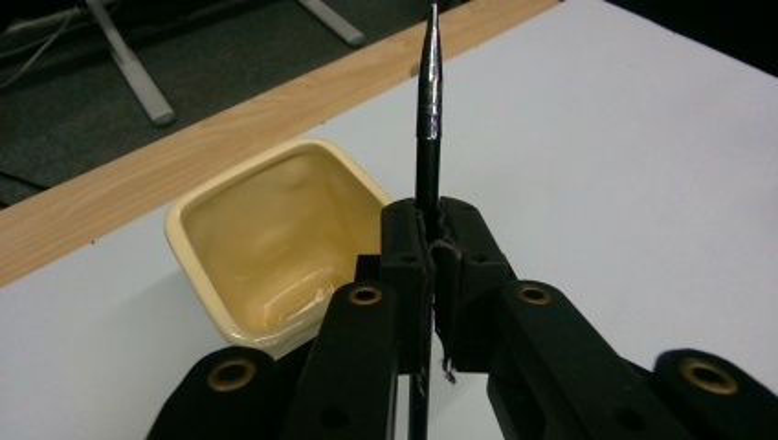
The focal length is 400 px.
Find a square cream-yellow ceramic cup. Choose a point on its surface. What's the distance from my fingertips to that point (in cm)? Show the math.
Where the fingertips would meet: pixel (422, 246), depth ≈ 11.4 cm
Square cream-yellow ceramic cup: pixel (276, 239), depth ≈ 22.3 cm
Forward = object depth − fingertip depth = 22.3 − 11.4 = 10.9 cm
Right of the fingertips ≈ -7.3 cm
Down from the fingertips ≈ 0.3 cm
Straight-line distance = √(forward² + right² + down²) = √(10.9² + (-7.3)² + 0.3²) = 13.1 cm
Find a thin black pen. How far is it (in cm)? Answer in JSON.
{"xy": [426, 118], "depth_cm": 9.9}
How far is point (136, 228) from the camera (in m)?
0.290
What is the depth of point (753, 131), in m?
0.360
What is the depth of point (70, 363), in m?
0.234
